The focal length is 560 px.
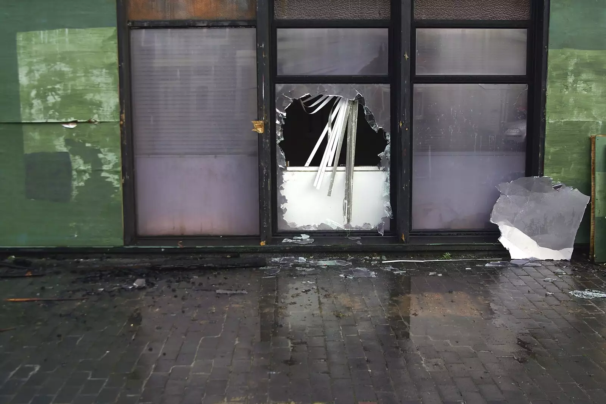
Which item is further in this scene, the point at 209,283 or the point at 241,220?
the point at 241,220

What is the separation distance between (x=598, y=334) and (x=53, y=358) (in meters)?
4.58

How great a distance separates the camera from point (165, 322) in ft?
17.1

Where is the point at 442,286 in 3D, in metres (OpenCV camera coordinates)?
(1.55, 0.94, 6.26)

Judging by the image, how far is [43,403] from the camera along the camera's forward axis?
3.80m

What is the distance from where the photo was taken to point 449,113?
7.48m

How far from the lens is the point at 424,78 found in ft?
24.2

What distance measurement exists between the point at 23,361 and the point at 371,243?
4.42 m

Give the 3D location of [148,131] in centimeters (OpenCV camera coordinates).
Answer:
(-203, -93, 739)

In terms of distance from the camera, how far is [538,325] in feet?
16.7

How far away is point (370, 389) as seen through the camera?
3.98 metres

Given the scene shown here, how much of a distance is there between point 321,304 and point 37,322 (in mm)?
2684

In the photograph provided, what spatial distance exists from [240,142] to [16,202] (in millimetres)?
2958

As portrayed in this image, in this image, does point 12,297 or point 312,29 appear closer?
point 12,297

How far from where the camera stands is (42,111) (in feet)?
23.3

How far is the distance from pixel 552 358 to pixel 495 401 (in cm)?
92

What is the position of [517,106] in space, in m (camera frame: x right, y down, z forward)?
(2.87, -1.27, 7.50)

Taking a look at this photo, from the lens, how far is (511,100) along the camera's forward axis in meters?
7.50

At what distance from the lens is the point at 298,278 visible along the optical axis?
6.53 metres

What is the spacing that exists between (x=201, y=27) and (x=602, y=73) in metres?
5.15

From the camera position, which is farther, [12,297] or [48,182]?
[48,182]
